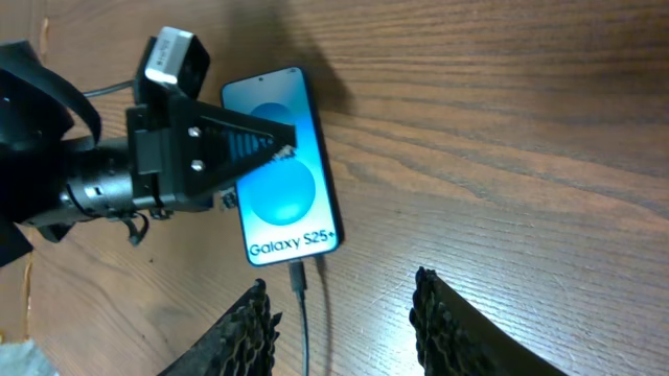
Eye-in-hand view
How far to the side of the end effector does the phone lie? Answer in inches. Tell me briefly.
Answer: From here, 1.3 inches left.
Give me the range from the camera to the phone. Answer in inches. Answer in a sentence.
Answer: I'd say 10.4 inches.
